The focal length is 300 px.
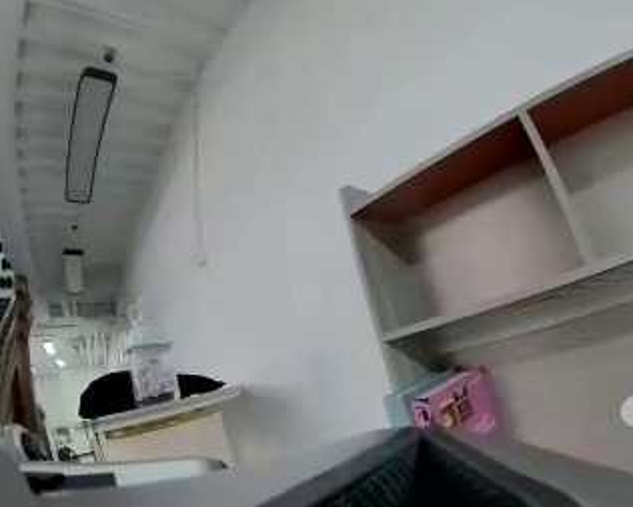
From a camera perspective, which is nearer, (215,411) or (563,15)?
(563,15)

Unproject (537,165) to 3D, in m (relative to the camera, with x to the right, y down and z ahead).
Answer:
(0.327, -0.147, 0.377)

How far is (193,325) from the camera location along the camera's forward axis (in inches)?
61.13

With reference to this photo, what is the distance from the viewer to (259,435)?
1041mm

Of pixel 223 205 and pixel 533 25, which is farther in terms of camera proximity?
pixel 223 205

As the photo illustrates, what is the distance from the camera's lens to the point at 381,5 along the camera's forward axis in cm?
69.0

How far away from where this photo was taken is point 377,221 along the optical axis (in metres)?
0.552

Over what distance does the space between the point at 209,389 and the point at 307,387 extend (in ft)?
0.833

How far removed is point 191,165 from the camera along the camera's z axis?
1.727 meters

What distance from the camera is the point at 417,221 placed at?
0.552m

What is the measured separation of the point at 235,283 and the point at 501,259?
0.954m

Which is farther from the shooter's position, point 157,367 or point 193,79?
point 193,79

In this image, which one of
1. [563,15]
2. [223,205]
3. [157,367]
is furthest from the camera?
[223,205]

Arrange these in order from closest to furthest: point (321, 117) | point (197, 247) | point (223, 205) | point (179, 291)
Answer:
point (321, 117) < point (223, 205) < point (197, 247) < point (179, 291)

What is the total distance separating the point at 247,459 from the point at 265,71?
1.517 meters

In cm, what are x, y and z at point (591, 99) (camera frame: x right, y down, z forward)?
(32.7, -21.3, 26.1)

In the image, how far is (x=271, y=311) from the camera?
0.954 m

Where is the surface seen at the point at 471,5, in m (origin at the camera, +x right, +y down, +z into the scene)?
(0.274, -0.531, 0.487)

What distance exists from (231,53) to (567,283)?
1.799m

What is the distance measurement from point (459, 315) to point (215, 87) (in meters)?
1.746

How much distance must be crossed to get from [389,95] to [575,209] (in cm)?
47.2

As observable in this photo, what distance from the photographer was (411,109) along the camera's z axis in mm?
584

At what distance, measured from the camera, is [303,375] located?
2.698 feet
